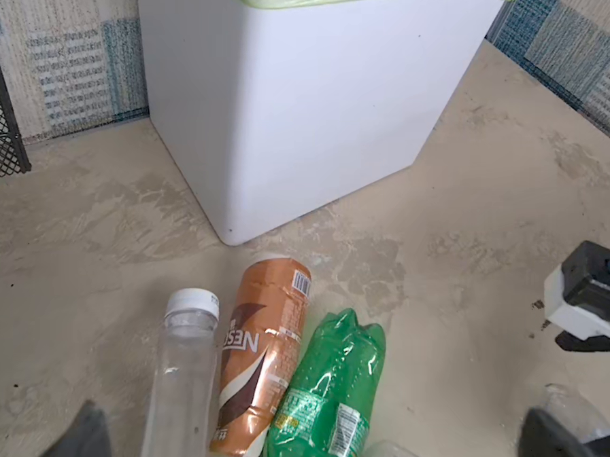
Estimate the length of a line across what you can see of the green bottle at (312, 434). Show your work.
True size ≈ 6.1 cm
Edges: (275, 420), (358, 453)
Apparent size = √((358 - 275)² + (453 - 420)²) = 89 px
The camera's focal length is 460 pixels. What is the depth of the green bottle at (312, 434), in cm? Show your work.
Distance from the camera = focal length × true size / apparent size = 460 × 6.1 / 89 = 31.5 cm
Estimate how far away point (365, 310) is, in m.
0.428
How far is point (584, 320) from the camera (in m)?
0.267
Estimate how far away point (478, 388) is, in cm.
40.1
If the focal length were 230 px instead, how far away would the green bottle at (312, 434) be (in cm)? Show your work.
Distance from the camera = focal length × true size / apparent size = 230 × 6.1 / 89 = 15.8 cm
